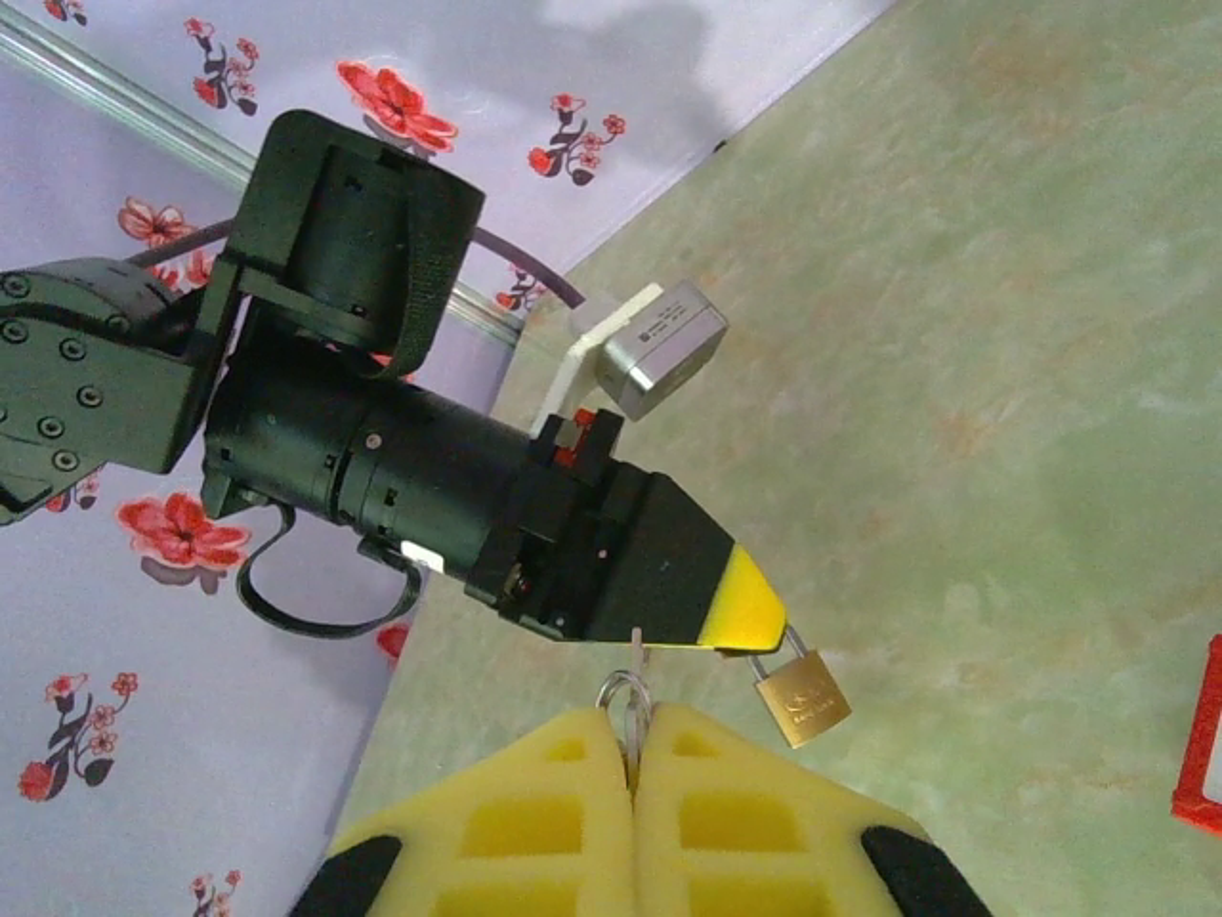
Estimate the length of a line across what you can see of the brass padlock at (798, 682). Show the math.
Real span ≈ 2.4 cm
Edges: (766, 703), (825, 667)
Span in pixels = √((825 − 766)² + (703 − 667)²) = 69 px
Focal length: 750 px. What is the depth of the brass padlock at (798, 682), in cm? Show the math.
Distance = focal length × real span ÷ span in pixels = 750 × 2.4 ÷ 69 = 26.1 cm
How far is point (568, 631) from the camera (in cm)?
23.2
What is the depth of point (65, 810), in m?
0.63
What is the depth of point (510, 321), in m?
0.95
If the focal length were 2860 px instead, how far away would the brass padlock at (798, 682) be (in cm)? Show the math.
Distance = focal length × real span ÷ span in pixels = 2860 × 2.4 ÷ 69 = 99.5 cm
